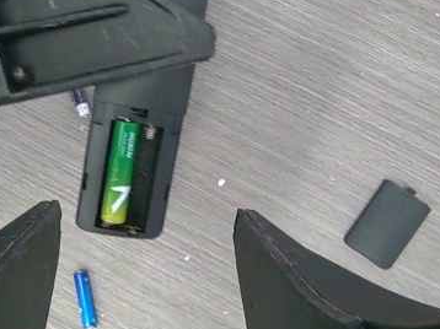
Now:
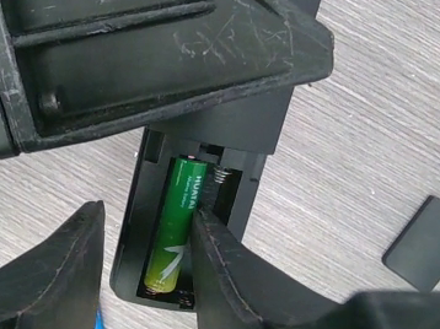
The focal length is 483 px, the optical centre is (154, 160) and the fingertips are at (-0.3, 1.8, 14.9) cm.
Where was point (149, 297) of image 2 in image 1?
[104, 227]
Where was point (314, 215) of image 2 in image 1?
[280, 200]
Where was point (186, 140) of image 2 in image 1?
[121, 106]
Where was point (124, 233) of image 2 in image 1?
[84, 181]
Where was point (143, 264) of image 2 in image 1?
[98, 202]
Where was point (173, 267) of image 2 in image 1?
[120, 202]
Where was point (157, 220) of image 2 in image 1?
[106, 167]
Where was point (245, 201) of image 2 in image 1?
[168, 152]
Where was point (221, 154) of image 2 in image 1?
[147, 115]
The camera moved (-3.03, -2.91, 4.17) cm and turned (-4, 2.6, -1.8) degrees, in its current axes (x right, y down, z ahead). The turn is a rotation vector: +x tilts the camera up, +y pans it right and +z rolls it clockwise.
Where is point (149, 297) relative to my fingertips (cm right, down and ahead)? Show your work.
In image 1: (104, 227)
Lens distortion: small
Without the rotation = (104, 227) rotated by (4, -2.6, 1.8) degrees = (81, 191)
Parallax in y = 191 - 297 = -106 px
Pixels from centre = 191 - 160 = 31 px
Depth = (focal length * move down - pixels from centre * move ahead) / parallax = (483 * (-2.91) - 31 * 4.17) / (-106) = (-1405.53 - 129.27) / (-106) = -1534.8 / (-106) = 14.5 cm
Right of the camera = (x - centre x) * depth / focal length = (149 - 154) * 14.5 / 483 = -0.2 cm
Down from the camera = (y - centre y) * depth / focal length = (297 - 160) * 14.5 / 483 = 4.1 cm
Offset = (right, down, depth) - fingertips = (-0.2, 4.1, 14.5) - (-0.3, 1.8, 14.9) = (0.1, 2.3, -0.4) cm
If I closed now, would that point be between the fingertips? maybe
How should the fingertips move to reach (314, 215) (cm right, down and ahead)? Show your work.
In image 1: (280, 200)
Lens distortion: small
Without the rotation = (280, 200) rotated by (4, -2.6, 1.8) degrees = (256, 169)
Parallax in x = 256 - 314 = -58 px
Pixels from centre = 256 - 154 = 102 px
Depth = (focal length * move right - pixels from centre * move ahead) / parallax = (483 * (-3.03) - 102 * 4.17) / (-58) = (-1463.49 - 425.34) / (-58) = -1888.83 / (-58) = 32.6 cm
Right of the camera = (x - centre x) * depth / focal length = (314 - 154) * 32.6 / 483 = 10.8 cm
Down from the camera = (y - centre y) * depth / focal length = (215 - 160) * 32.6 / 483 = 3.7 cm
Offset = (right, down, depth) - fingertips = (10.8, 3.7, 32.6) - (-0.3, 1.8, 14.9) = (11.1, 1.9, 17.7) cm
If I closed now, would that point be between the fingertips? no
